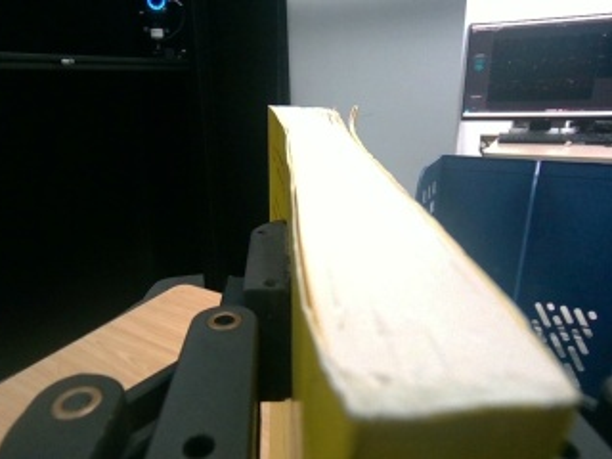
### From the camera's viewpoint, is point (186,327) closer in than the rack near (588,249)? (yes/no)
No.

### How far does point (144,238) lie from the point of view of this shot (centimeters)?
161.2 centimeters.

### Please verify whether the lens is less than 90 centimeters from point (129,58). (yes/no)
No.

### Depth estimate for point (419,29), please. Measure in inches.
66.2 inches.

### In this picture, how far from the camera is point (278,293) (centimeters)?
8.9 centimeters.

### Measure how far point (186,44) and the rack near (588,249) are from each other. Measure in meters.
1.466 meters.

